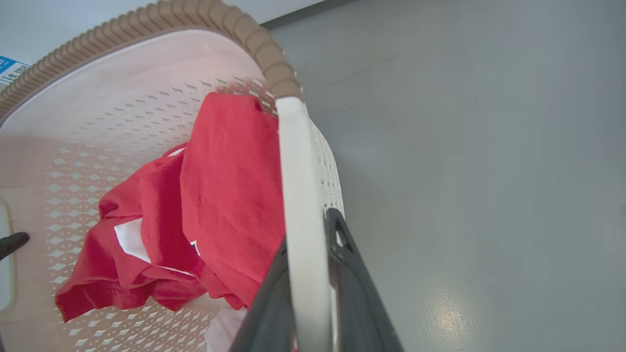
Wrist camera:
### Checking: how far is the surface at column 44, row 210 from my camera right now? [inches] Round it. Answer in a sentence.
In camera coordinates, the surface at column 44, row 210 has a depth of 7 inches.

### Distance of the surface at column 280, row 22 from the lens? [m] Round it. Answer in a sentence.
The camera is separated from the surface at column 280, row 22 by 0.26 metres.

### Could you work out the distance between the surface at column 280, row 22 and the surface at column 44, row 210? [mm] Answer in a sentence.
The straight-line distance between the surface at column 280, row 22 and the surface at column 44, row 210 is 279 millimetres.

